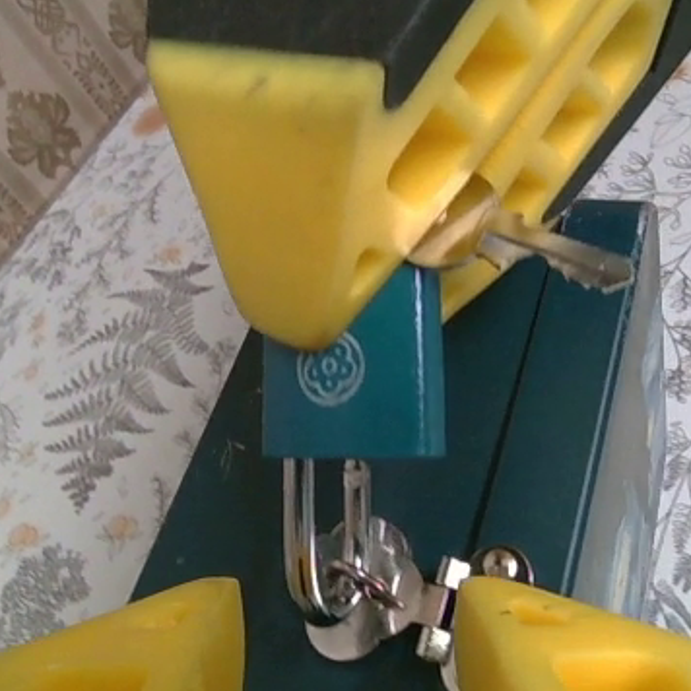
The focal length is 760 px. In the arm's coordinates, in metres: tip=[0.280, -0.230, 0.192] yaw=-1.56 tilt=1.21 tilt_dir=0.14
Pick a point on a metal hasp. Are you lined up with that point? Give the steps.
Metal hasp: pixel (379, 596)
Spot straight below the gripper: (407, 689)
Error right in the image ≈ -0.002 m
Error up in the image ≈ 0.012 m
Image right, in the arm's axes = (cos(yaw), sin(yaw)) = (cos(-1.56), sin(-1.56)) = (0.011, -1.000)
Image up, in the arm's axes = (-sin(yaw), cos(yaw)) = (1.000, 0.011)
Move = error right · image right + error up · image up = -0.002 · (0.011, -1.000) + 0.012 · (1.000, 0.011) = (0.012, 0.002) m
New position = tip + move = (0.280, -0.230) + (0.012, 0.002) = (0.292, -0.228) m
Length of the move = √(0.012² + 0.002²) = 0.012 m
Lined up (within 0.02 m)? 0.012 < 0.02, so yes
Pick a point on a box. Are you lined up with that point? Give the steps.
Box: pixel (583, 431)
Spot straight below the gripper: (407, 689)
Error right in the image ≈ 0.033 m
Error up in the image ≈ 0.037 m
Image right, in the arm's axes = (cos(yaw), sin(yaw)) = (cos(-1.56), sin(-1.56)) = (0.011, -1.000)
Image up, in the arm's axes = (-sin(yaw), cos(yaw)) = (1.000, 0.011)
Move = error right · image right + error up · image up = 0.033 · (0.011, -1.000) + 0.037 · (1.000, 0.011) = (0.037, -0.033) m
New position = tip + move = (0.280, -0.230) + (0.037, -0.033) = (0.317, -0.263) m
Length of the move = √(0.037² + (-0.033)²) = 0.050 m
Lined up (within 0.02 m)? 0.050 ≥ 0.02, so no
